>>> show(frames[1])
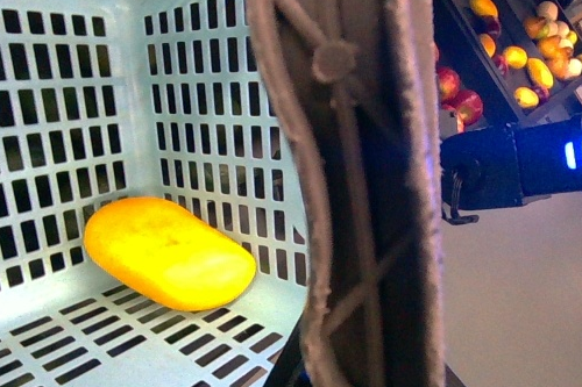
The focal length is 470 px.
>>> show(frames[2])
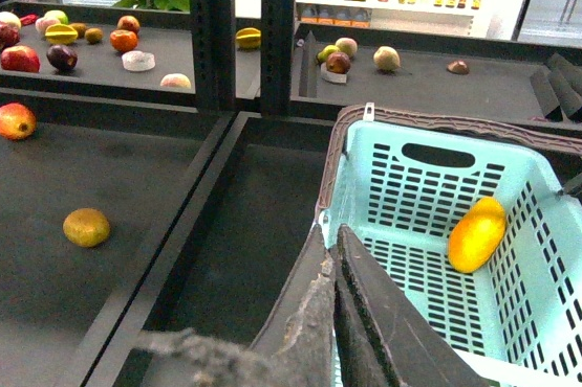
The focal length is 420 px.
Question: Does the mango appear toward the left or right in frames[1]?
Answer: left

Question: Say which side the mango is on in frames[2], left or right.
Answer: right

